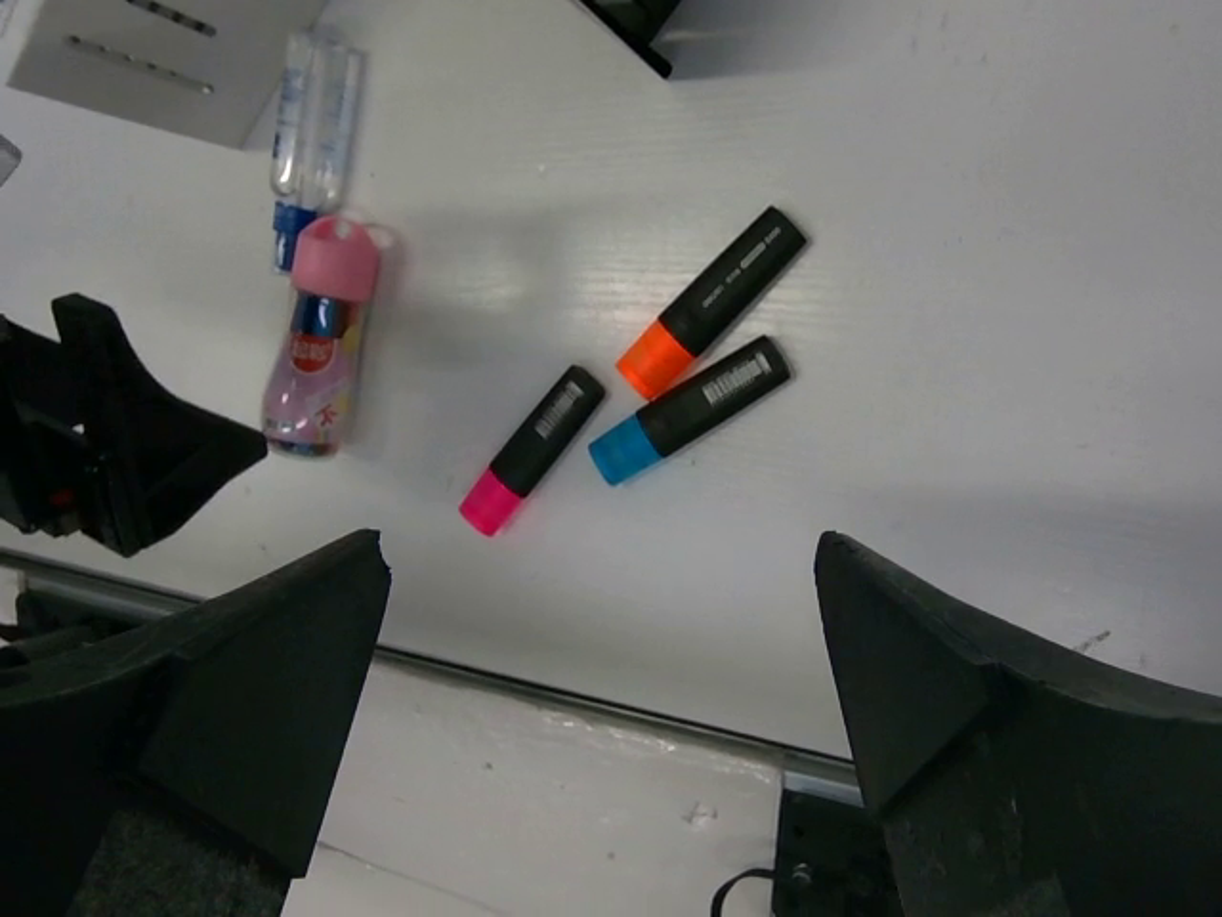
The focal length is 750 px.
the orange highlighter at (732, 285) longest visible dimension ... 102 mm
breadth of the orange highlighter at (732, 285) ... 26 mm
distance from camera to the orange highlighter at (732, 285) ... 338 mm
